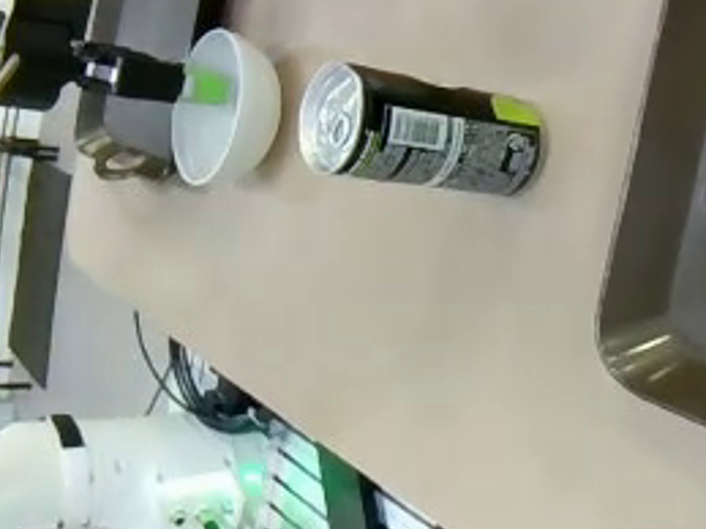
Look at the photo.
How much further from the camera does pixel (25,328) appear to be than pixel (252,194)?
379.2 cm
How far is pixel (252,194) away from pixel (25,328)?
408.7 cm
Do you think pixel (579,314) or pixel (347,274) is closer to the camera?
Pixel (579,314)
Pixel (200,421): less than 60 cm from camera? Answer yes or no.
No
